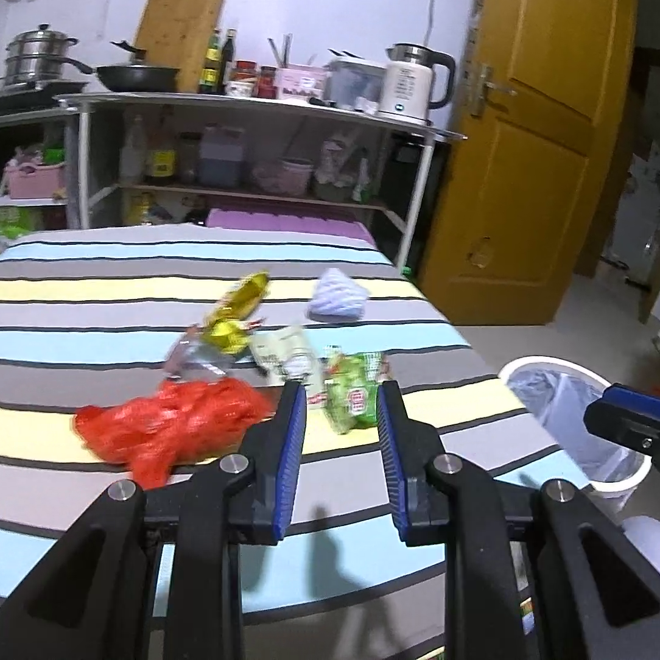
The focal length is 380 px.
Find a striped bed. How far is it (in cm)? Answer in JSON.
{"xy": [45, 294], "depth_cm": 31.9}
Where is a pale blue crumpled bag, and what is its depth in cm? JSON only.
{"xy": [338, 299], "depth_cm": 37.4}
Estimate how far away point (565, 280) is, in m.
1.558
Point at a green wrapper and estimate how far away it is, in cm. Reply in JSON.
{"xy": [355, 407], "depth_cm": 25.9}
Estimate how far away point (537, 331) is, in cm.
159.0
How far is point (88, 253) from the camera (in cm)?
41.3
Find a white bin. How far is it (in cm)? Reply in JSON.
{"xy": [561, 405], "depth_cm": 48.1}
